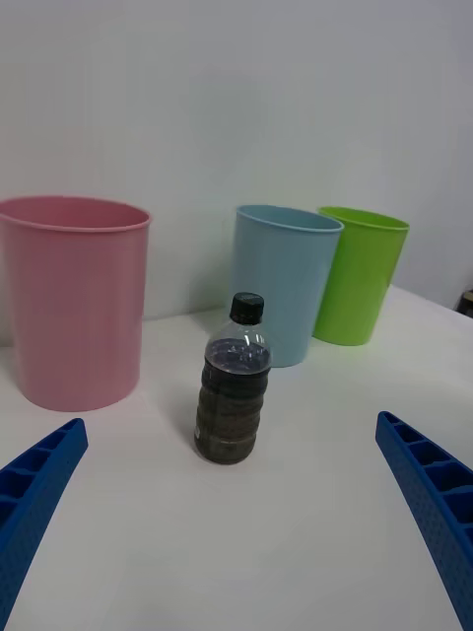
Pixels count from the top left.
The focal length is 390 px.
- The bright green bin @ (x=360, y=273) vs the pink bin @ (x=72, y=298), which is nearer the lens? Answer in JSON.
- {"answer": "pink bin"}
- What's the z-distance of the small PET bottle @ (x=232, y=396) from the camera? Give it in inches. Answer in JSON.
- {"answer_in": 14.8}
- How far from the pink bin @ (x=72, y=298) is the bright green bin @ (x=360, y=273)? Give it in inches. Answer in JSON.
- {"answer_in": 18.0}
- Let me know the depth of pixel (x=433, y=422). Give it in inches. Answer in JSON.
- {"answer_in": 20.6}
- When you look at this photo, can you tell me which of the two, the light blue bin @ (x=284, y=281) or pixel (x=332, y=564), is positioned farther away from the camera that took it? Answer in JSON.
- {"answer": "light blue bin @ (x=284, y=281)"}
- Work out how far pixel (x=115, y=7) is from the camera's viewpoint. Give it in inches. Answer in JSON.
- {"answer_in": 18.5}
